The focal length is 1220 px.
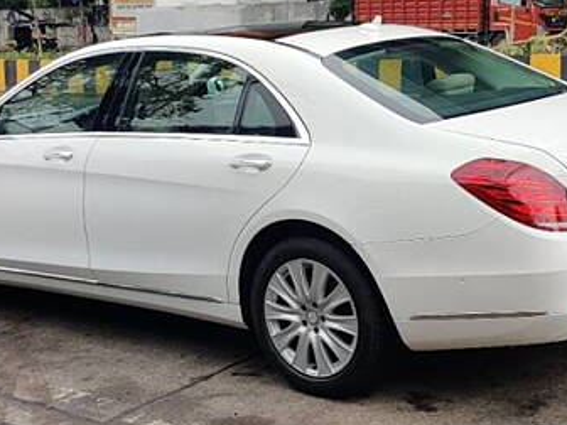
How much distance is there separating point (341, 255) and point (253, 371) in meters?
0.87

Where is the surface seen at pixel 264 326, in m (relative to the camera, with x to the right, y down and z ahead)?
(-0.08, 0.46, 4.92)

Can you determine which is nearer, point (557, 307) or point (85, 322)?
point (557, 307)

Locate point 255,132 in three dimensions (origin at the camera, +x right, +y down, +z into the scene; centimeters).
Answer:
(-12, -33, 504)

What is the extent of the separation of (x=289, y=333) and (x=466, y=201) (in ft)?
3.09

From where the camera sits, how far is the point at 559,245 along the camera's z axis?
14.0 feet

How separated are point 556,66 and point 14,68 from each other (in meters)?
9.86

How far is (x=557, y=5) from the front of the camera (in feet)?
86.7

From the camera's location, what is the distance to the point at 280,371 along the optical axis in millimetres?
5007

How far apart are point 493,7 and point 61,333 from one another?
22.3 m

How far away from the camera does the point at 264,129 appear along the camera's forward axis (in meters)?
5.02

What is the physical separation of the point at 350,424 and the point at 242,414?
45cm

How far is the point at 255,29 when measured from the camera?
5.65m

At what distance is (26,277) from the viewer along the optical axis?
5.87m

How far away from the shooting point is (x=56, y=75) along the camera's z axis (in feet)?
19.6

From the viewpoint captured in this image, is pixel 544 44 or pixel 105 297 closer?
pixel 105 297

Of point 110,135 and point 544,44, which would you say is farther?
point 544,44

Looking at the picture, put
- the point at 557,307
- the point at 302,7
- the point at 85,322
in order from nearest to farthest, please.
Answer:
1. the point at 557,307
2. the point at 85,322
3. the point at 302,7

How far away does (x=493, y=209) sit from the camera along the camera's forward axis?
432cm

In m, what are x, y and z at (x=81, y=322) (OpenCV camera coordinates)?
(-1.01, 0.56, 6.12)

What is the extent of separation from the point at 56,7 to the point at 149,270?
94.8 ft

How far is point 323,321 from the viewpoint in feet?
15.5

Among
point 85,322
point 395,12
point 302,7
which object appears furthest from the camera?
point 395,12
